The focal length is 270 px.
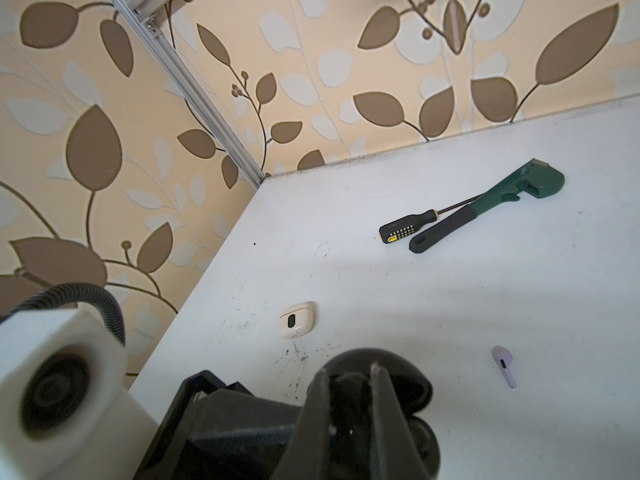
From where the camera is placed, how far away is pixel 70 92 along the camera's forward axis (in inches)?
20.85

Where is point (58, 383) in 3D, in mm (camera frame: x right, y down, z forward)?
(-72, 37, 86)

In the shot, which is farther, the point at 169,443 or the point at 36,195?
the point at 36,195

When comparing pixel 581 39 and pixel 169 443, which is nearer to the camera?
pixel 169 443

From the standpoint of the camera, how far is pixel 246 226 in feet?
2.25

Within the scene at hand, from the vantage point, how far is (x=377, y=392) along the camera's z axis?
78 millimetres

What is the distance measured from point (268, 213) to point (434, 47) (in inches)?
18.55

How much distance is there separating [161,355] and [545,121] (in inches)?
31.14

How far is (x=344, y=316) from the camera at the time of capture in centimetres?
38.9

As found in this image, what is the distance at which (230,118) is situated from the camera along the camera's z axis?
740 mm

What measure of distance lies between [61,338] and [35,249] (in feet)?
1.84

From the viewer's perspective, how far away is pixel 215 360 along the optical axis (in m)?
0.46

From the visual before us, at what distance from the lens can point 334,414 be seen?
0.285ft

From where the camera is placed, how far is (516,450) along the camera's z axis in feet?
0.72

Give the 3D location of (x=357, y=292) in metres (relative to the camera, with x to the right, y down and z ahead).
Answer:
(0.059, 0.073, 0.401)

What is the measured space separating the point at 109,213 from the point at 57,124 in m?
0.16

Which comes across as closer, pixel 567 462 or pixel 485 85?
pixel 567 462
